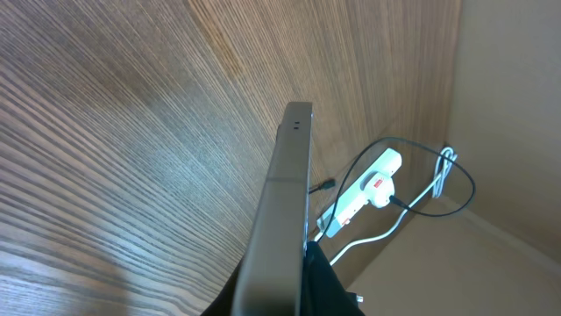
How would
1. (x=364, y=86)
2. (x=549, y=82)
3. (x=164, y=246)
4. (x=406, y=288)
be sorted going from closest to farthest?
(x=164, y=246), (x=364, y=86), (x=549, y=82), (x=406, y=288)

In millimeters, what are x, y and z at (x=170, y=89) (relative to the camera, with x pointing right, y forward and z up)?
(-96, 246, 61)

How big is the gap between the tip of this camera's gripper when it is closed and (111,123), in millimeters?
203

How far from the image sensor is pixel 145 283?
13.43 inches

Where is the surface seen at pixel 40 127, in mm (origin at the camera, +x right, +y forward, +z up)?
(-175, 204, 23)

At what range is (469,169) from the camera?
0.717 meters

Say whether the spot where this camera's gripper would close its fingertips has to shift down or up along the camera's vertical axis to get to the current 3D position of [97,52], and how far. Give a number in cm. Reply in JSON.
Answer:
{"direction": "up", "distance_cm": 11.0}

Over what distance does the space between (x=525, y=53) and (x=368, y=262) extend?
2.031ft

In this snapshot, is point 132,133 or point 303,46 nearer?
point 132,133

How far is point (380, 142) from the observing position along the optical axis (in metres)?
0.518

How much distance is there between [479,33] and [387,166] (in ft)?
0.862

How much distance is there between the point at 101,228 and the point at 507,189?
2.651ft

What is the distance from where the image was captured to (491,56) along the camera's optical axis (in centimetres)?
47.5

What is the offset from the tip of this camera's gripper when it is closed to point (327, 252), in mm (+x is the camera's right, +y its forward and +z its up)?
(100, 518, -168)

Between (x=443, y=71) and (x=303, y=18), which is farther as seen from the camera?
(x=443, y=71)

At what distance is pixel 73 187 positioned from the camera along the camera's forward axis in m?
0.237

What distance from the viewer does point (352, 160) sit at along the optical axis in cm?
48.8

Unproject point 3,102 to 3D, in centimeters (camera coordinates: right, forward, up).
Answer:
(-18.3, 18.5, 3.7)

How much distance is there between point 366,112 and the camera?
17.45 inches

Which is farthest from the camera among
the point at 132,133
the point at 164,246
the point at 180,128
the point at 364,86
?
the point at 364,86

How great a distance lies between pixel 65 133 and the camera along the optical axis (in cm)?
21.5

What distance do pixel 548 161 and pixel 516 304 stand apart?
0.377 m

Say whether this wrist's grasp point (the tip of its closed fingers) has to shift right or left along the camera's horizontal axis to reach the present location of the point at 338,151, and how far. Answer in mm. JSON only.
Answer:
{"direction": "right", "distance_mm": 91}

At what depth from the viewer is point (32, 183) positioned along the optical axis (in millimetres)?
218

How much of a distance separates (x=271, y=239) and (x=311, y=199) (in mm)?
404

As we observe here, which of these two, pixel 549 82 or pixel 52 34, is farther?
pixel 549 82

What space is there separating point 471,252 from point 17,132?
946 mm
